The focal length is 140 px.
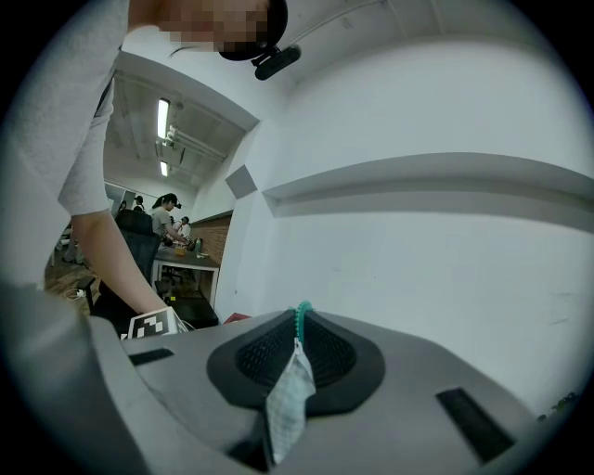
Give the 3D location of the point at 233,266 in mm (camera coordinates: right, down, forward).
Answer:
(-478, 200, 966)

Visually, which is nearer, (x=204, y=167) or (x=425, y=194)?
(x=425, y=194)

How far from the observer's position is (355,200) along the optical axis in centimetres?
65.0

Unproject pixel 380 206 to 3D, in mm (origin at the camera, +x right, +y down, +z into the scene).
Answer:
(367, -148, 565)

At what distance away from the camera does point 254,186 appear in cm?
97.3

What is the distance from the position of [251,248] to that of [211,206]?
6.412ft

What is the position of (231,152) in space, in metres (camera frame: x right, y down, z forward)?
(-1.358, -1.765, 2.418)

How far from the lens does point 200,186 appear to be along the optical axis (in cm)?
433.0

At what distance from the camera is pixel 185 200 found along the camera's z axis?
181.43 inches

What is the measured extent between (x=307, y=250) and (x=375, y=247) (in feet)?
1.187

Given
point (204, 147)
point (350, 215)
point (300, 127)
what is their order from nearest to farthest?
1. point (350, 215)
2. point (300, 127)
3. point (204, 147)

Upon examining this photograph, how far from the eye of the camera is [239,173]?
0.963 metres

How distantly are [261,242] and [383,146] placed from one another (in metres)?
0.915

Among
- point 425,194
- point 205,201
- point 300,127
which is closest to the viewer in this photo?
point 425,194

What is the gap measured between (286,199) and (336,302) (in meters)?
0.763

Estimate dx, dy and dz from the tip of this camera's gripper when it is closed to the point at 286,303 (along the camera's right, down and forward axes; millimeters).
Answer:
(-67, 334, 691)

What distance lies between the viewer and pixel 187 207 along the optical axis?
4697 millimetres

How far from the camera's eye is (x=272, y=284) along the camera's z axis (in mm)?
916

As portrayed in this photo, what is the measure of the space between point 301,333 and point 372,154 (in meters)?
0.631

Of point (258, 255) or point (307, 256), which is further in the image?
point (258, 255)

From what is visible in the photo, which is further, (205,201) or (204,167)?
(204,167)

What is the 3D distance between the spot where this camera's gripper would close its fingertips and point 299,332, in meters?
0.025

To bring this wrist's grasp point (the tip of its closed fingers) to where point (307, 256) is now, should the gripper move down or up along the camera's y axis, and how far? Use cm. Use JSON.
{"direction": "down", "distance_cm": 4.2}

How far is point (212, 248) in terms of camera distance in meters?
2.139

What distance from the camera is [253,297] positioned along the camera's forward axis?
37.98 inches

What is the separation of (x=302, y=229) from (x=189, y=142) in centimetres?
313.6

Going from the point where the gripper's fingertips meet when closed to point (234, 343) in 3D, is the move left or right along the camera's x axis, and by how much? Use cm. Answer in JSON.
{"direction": "left", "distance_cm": 2.6}
